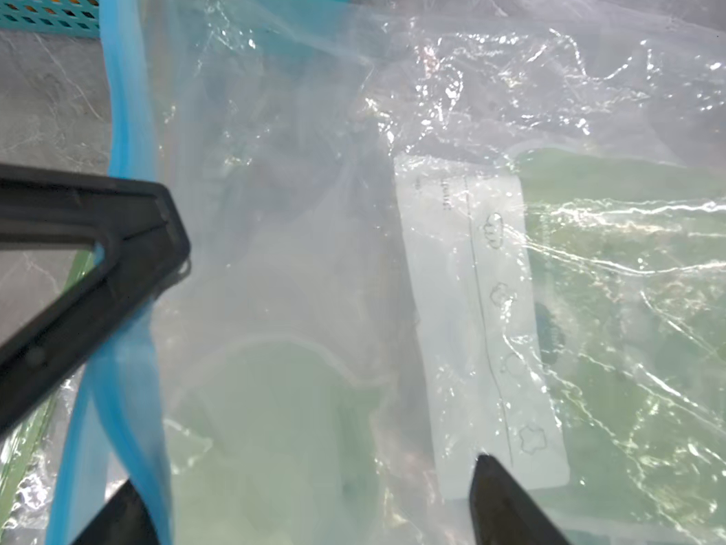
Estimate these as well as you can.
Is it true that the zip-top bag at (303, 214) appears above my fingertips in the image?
Yes.

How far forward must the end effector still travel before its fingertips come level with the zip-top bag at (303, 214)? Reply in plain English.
Looking down the gripper's axis, the fingertips are behind the zip-top bag at (303, 214) by 15 centimeters.

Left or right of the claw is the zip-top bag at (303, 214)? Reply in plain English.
The lateral correction needed for the zip-top bag at (303, 214) is to the left.

